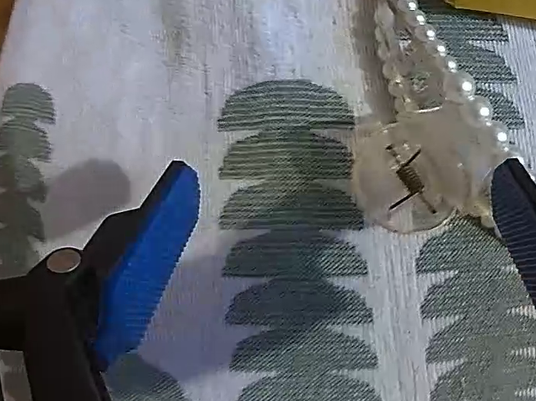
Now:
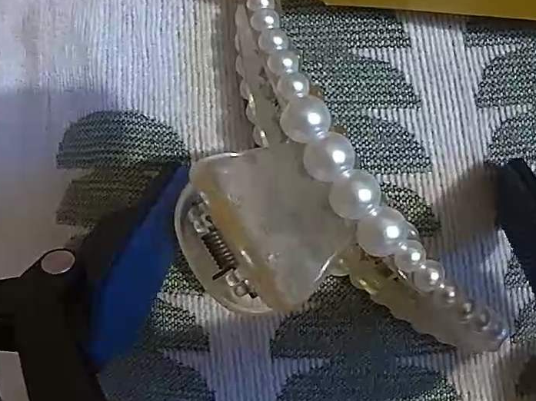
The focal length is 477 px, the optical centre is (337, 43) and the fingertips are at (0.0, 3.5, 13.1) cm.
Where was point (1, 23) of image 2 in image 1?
[127, 0]
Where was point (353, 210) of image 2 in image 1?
[494, 147]
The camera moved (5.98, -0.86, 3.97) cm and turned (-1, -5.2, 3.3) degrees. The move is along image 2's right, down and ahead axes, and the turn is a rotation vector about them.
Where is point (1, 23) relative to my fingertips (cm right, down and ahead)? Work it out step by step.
In image 1: (127, 0)
Lens distortion: too large to triangulate
Estimated depth ≈ 14.9 cm
Right of the camera ≈ -12.8 cm
Down from the camera ≈ -0.8 cm
From the fingertips = (right, down, depth) − fingertips = (-12.8, -0.8, 14.9) − (0.0, 3.5, 13.1) = (-12.8, -4.3, 1.8) cm
Between the fingers? no
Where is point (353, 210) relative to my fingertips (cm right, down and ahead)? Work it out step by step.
In image 1: (494, 147)
Lens distortion: small
With the camera's turn undone = (494, 147) rotated by (1, 5.2, -3.3) degrees = (549, 131)
Disparity in x = 549 − 353 = 196 px
Pixels from centre = 549 − 337 = 212 px
Depth = (focal length × move right − pixels from centre × move ahead) / disparity = (477 × 5.98 − 212 × 3.97) / 196 = (2852.46 − 841.64) / 196 = 2010.82 / 196 = 10.3 cm
Right of the camera ≈ 0.4 cm
Down from the camera ≈ 3.8 cm
From the fingertips = (right, down, depth) − fingertips = (0.4, 3.8, 10.3) − (0.0, 3.5, 13.1) = (0.4, 0.3, -2.8) cm
Between the fingers? maybe
